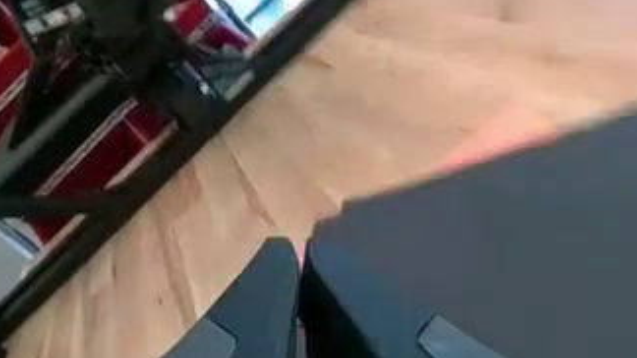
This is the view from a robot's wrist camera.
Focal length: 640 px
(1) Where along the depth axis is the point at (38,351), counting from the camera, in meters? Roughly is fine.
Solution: Around 0.58 meters
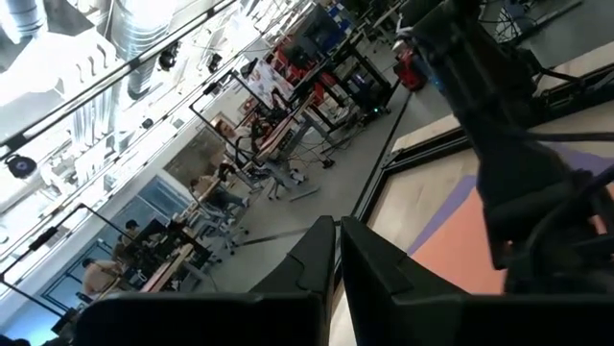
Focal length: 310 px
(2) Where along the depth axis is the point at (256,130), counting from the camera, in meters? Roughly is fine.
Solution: Around 4.20 meters
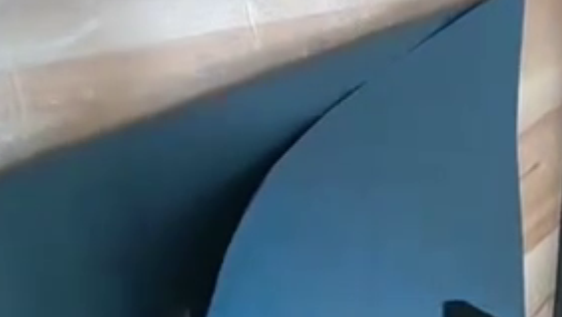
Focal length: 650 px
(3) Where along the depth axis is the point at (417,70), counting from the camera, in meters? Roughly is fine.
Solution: Around 0.21 meters
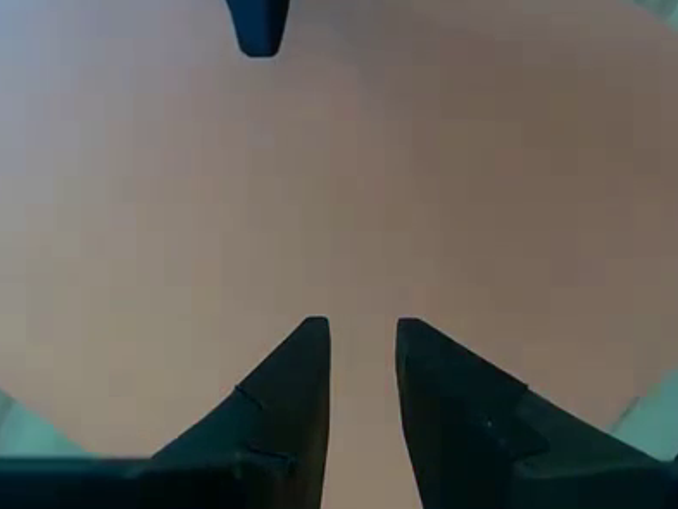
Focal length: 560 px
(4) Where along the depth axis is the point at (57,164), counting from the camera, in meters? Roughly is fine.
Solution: Around 0.24 meters
